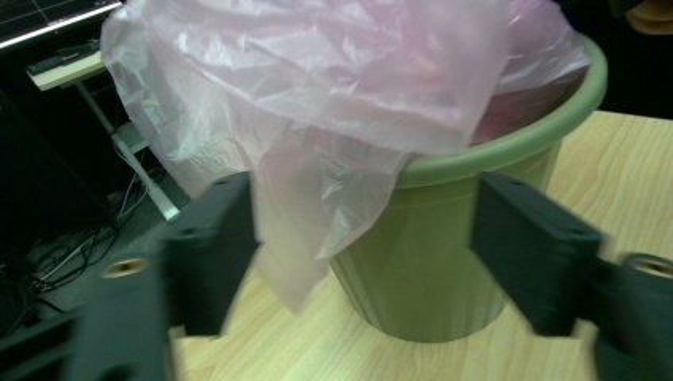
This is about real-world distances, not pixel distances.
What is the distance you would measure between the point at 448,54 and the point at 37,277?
1964mm

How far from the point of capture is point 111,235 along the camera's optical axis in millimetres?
1640

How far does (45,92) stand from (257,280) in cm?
157.6

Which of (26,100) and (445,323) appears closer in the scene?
(445,323)

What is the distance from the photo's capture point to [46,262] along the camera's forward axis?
1583 mm

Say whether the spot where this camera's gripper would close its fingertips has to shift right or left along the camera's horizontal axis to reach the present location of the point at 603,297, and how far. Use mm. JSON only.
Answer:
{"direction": "right", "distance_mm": 41}

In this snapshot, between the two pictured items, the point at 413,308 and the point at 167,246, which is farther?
the point at 413,308

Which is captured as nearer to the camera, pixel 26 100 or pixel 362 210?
pixel 362 210

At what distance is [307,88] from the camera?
14.8cm

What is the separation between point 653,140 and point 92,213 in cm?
178.9

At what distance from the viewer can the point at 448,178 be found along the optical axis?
0.15 m

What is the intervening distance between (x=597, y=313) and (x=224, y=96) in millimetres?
150

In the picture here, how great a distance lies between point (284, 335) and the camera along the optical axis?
1.053 feet

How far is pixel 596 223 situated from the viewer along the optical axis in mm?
340

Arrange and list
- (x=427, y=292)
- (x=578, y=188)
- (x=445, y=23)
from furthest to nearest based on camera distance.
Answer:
(x=578, y=188) → (x=427, y=292) → (x=445, y=23)

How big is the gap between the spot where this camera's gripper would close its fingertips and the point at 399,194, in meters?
0.06

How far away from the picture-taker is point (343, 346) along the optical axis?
0.984ft

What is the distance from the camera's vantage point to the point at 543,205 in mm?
80

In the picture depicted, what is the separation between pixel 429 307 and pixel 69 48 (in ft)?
5.63

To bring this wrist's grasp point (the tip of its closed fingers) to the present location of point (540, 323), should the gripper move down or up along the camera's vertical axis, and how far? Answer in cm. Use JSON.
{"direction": "down", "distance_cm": 2.2}

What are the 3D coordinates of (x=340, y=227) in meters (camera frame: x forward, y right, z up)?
(0.158, 0.002, -0.017)

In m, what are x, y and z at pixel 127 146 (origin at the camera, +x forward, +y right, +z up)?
(1.684, -1.026, 0.216)

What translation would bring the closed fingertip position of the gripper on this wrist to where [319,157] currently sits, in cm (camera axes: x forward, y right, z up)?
(3.6, -1.7, 2.2)

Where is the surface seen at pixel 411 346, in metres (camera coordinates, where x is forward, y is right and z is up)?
(0.287, 0.063, -0.130)

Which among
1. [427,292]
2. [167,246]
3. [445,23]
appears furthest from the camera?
[427,292]

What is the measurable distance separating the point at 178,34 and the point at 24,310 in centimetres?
157.7

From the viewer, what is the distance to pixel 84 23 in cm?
142.1
